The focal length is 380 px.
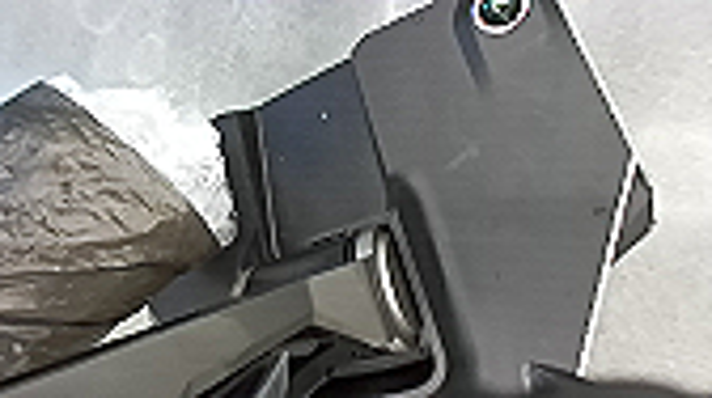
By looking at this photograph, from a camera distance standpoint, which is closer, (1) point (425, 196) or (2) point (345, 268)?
(2) point (345, 268)

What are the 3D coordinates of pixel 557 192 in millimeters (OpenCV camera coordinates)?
(193, -6, 365)

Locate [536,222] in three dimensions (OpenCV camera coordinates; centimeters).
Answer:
(17.4, 2.2, 36.9)

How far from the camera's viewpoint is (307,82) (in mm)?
531

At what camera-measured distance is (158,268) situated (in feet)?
1.287

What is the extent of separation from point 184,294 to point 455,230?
380mm

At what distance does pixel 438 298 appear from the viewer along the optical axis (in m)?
0.389

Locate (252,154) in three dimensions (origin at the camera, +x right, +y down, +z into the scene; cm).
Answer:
(-14.0, -6.1, 52.0)

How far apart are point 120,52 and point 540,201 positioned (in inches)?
42.67

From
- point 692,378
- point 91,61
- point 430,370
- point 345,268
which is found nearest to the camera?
point 345,268

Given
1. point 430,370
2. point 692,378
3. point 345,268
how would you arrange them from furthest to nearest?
1. point 692,378
2. point 430,370
3. point 345,268

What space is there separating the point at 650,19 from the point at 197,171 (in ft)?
2.301

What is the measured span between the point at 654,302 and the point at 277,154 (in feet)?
1.965

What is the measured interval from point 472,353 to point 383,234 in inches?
5.77

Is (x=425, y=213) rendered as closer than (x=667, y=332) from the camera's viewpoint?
Yes

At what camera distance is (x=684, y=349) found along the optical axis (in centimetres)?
56.4

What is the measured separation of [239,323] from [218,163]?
328 mm

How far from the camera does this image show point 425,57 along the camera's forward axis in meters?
0.430

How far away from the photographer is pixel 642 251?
585 millimetres

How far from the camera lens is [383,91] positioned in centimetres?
44.6

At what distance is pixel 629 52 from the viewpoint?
59.9 cm

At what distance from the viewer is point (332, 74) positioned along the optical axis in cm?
50.3

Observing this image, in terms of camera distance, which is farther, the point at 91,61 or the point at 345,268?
the point at 91,61
